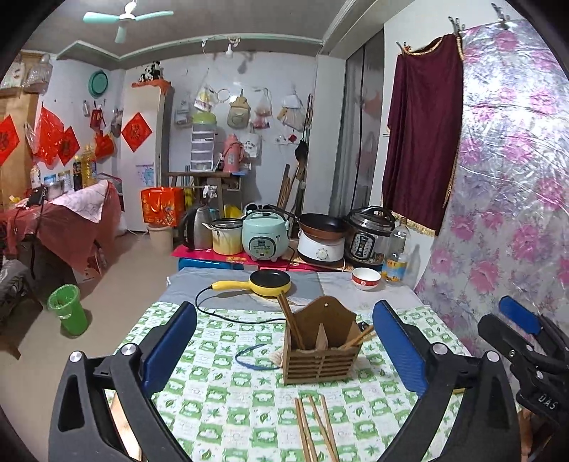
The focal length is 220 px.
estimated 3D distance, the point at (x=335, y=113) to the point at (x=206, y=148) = 138 centimeters
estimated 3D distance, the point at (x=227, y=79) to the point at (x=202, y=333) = 254 centimeters
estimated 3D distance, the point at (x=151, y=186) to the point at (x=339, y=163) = 210 centimeters
